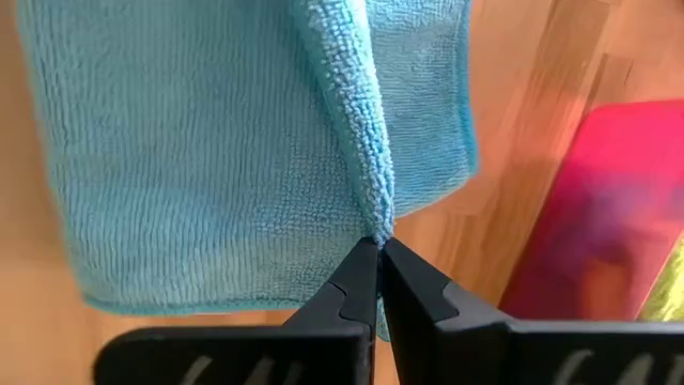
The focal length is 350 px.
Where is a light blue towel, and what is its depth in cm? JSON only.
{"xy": [231, 107], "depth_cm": 12.7}
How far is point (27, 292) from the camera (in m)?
0.130
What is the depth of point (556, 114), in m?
0.187
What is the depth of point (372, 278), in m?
0.076
